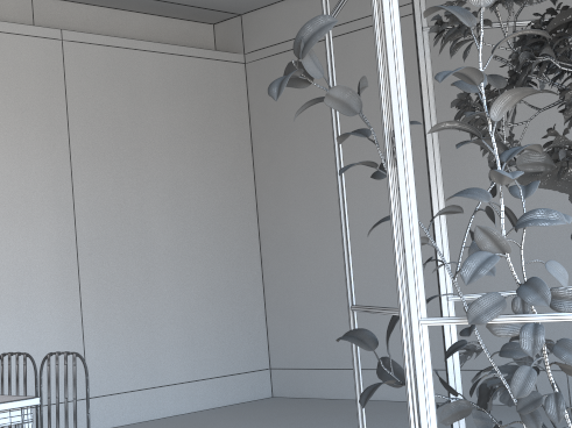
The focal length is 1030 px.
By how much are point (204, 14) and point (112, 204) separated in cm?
273

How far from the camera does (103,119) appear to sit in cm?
1012

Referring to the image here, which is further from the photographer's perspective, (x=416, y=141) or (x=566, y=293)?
(x=416, y=141)

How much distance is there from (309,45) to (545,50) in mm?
937

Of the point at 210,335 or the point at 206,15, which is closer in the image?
the point at 210,335

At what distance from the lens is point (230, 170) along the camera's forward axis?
1136 centimetres

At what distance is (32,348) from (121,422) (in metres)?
1.27

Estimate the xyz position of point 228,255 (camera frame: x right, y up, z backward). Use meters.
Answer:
(-0.62, -0.45, -11.22)

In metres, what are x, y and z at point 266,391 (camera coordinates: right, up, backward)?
(-0.22, -1.96, -11.42)

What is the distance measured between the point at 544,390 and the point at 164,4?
18.0 ft

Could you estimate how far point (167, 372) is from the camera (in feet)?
34.1

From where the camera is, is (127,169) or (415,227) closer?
(415,227)

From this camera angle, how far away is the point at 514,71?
4.01 metres

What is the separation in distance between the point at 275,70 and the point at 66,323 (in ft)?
12.3

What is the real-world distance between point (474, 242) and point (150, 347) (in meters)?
7.73

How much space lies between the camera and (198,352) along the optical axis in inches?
423

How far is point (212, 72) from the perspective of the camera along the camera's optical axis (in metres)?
11.3

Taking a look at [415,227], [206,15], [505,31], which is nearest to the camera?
[415,227]

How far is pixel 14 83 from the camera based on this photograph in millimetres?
9392

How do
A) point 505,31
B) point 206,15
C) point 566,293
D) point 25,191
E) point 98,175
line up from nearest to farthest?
point 566,293 < point 505,31 < point 25,191 < point 98,175 < point 206,15

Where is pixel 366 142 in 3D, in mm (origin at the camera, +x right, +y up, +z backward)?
(805, 725, -10578)

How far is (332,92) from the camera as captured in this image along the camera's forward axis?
3304 millimetres

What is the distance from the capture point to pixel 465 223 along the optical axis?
9813 millimetres
